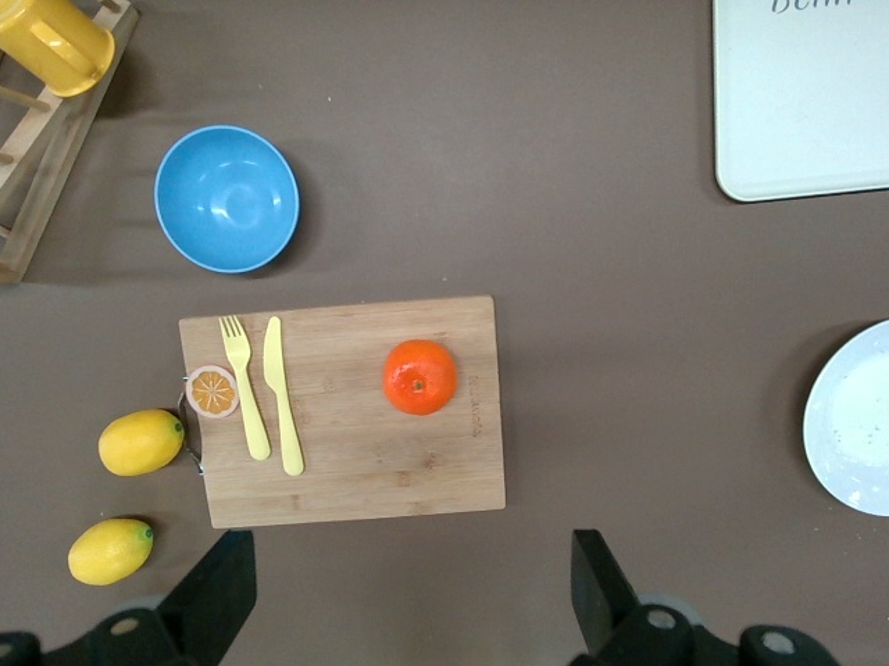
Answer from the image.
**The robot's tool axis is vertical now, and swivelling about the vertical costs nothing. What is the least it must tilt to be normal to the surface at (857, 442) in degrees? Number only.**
1

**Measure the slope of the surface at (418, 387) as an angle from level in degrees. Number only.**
5

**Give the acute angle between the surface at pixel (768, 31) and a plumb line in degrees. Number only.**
89

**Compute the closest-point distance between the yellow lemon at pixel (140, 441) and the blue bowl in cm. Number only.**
16.0

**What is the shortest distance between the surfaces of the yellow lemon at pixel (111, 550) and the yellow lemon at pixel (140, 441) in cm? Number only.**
6.4

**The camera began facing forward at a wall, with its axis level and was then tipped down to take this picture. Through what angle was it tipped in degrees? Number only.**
81

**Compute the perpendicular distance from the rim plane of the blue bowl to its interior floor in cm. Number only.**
4.2

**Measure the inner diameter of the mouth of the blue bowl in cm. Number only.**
12.1

